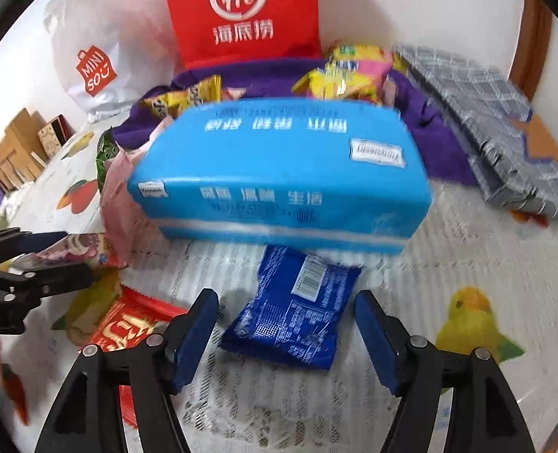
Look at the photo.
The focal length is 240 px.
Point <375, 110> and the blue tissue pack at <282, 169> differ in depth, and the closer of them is the blue tissue pack at <282, 169>.
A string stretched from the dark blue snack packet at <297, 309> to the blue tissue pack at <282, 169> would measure 66 mm.
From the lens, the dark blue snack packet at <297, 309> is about 111 mm away.
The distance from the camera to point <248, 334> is 105 mm.
